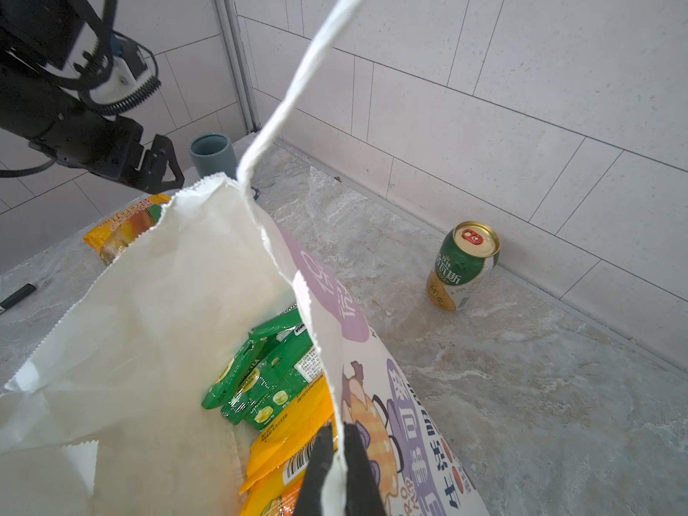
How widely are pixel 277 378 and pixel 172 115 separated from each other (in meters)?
0.572

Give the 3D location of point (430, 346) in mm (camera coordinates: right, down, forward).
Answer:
(117, 113, 388)

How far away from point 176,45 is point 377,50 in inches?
15.46

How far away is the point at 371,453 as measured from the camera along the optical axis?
3.72 inches

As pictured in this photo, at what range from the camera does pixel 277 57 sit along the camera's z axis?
1.895 feet

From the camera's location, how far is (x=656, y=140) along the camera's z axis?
303 millimetres

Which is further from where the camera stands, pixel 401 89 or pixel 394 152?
pixel 394 152

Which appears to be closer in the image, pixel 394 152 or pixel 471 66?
pixel 471 66

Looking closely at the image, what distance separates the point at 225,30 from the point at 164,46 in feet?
0.403

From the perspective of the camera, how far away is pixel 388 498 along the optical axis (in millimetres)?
93

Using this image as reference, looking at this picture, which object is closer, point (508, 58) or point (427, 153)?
point (508, 58)

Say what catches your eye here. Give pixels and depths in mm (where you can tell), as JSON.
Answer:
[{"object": "green packet", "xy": [270, 370], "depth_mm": 313}, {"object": "green-gold can", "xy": [463, 265], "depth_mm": 345}, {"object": "grey-blue cup", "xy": [212, 153], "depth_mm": 575}, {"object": "white paper bag", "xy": [141, 334]}]

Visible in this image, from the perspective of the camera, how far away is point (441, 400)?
34.6cm

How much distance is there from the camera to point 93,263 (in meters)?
0.468

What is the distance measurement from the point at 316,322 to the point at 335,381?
0.065 ft

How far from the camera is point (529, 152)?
38.2 centimetres

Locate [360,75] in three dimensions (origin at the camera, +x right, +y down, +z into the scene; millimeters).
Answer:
(25, -271, 482)

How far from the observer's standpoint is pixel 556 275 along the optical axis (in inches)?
17.43
